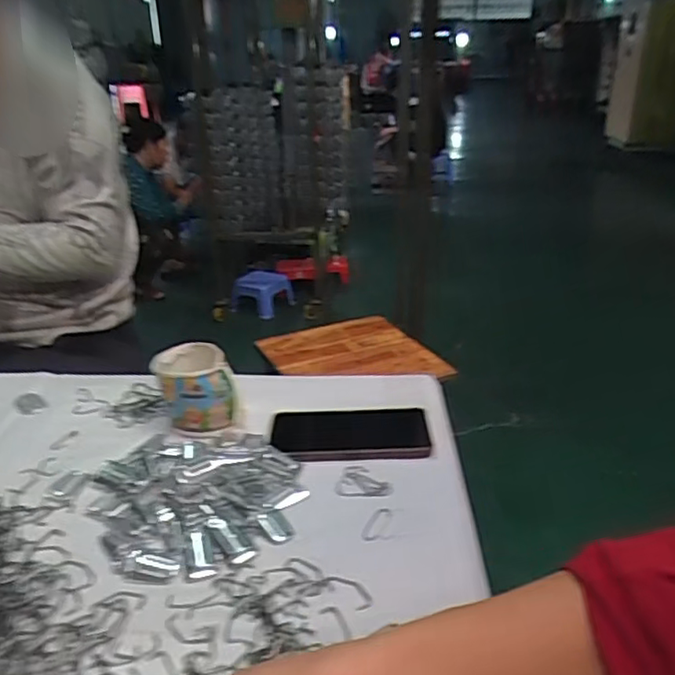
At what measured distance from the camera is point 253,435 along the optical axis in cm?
66.0

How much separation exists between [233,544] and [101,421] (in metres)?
0.268

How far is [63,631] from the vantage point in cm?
44.1

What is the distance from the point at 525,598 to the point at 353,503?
0.821 ft

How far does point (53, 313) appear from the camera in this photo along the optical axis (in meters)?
0.961

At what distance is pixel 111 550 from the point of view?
1.672ft

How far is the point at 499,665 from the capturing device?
0.303 meters

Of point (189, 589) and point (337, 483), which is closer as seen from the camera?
point (189, 589)

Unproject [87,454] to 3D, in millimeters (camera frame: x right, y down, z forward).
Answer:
(-258, 121, 639)

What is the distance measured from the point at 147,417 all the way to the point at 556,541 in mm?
1748

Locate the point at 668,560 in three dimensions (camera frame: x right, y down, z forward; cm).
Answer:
(16.7, 11.2, 31.1)

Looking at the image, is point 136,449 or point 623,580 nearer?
point 623,580

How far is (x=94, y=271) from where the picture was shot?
924 millimetres

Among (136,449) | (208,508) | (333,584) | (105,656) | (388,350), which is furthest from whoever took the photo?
(388,350)

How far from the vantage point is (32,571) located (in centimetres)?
49.4

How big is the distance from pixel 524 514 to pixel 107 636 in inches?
71.79

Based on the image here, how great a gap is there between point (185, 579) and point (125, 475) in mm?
148

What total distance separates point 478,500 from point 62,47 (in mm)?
1696

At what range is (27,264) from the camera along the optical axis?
861 mm

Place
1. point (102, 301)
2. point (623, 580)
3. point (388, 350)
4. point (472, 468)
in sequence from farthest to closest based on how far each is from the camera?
point (472, 468), point (388, 350), point (102, 301), point (623, 580)

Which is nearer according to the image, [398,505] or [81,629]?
[81,629]

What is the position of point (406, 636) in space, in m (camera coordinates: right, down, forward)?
(0.035, 0.152, 0.314)

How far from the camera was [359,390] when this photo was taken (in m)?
0.717
